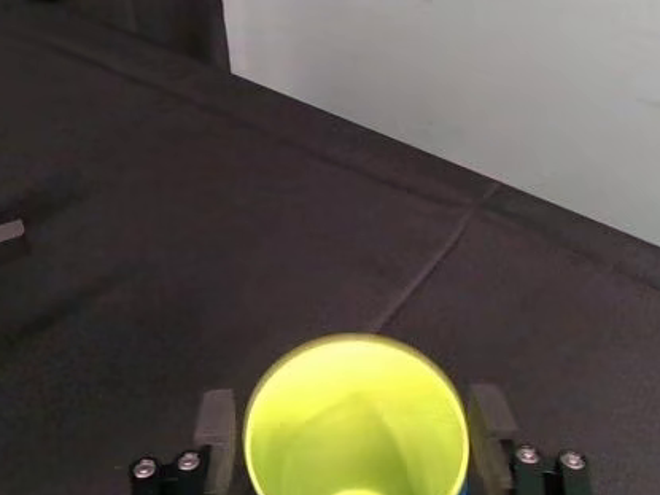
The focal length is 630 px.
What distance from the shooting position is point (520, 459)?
155 mm

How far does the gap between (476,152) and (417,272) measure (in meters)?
0.440

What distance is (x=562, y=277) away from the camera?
0.377 meters

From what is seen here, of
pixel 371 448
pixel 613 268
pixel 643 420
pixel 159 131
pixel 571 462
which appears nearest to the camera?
pixel 571 462

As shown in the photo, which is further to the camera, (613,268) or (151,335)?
(613,268)

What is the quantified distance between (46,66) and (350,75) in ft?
1.328

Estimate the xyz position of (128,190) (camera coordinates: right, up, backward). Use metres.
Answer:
(-0.145, 0.041, -0.442)

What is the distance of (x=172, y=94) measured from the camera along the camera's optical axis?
53.6 cm

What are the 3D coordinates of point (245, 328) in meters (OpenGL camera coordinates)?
(-0.047, -0.045, -0.352)

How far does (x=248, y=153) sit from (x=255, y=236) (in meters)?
0.092

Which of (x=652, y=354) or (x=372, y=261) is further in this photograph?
(x=372, y=261)

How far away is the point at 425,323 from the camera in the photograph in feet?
1.163

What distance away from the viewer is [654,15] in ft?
1.841

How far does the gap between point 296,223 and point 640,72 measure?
1.308 ft

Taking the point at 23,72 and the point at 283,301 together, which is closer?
the point at 283,301

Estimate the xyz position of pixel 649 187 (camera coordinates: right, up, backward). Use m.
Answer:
(0.334, 0.064, -0.658)

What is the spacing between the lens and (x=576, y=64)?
2.079ft

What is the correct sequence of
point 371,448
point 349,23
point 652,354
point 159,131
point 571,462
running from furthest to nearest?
1. point 349,23
2. point 159,131
3. point 652,354
4. point 371,448
5. point 571,462

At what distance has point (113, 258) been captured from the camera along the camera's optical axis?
392 mm

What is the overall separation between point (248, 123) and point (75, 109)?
154 millimetres

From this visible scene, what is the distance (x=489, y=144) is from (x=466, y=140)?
3.1 cm

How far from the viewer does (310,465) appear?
0.218m

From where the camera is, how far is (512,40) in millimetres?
664
